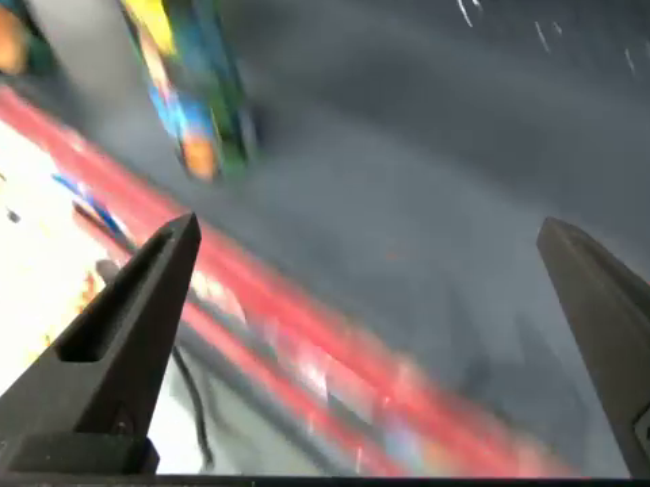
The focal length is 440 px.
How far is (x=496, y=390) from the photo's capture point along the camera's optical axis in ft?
0.796

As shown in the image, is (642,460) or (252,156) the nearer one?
(642,460)

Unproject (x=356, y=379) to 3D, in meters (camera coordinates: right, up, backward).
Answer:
(0.019, -0.081, -0.263)

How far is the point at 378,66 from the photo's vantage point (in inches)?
16.07

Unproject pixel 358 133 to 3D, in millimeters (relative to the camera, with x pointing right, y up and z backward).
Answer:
(27, 91, -363)

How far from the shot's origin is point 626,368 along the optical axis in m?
0.083

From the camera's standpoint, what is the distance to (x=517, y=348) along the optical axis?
10.01 inches

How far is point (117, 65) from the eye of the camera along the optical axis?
435mm

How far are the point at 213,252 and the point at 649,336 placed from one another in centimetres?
27.3

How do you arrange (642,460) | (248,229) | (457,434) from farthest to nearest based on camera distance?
(248,229) > (457,434) > (642,460)

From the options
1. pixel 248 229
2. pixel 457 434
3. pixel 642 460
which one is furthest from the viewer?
pixel 248 229

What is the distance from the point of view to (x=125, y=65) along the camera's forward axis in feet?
1.425

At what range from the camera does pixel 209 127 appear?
300 mm

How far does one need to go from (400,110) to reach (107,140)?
0.816 feet

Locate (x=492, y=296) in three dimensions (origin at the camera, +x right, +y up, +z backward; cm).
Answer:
(10.5, -3.4, -27.3)

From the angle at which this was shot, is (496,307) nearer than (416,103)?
Yes

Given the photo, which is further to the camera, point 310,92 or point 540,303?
point 310,92

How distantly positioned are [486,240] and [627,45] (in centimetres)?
26.2

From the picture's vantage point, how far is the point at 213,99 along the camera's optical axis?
28.8cm

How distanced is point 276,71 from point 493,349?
312 mm

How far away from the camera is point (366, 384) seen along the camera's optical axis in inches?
10.16

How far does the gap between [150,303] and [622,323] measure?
9.4 cm

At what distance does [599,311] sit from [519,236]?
0.218m
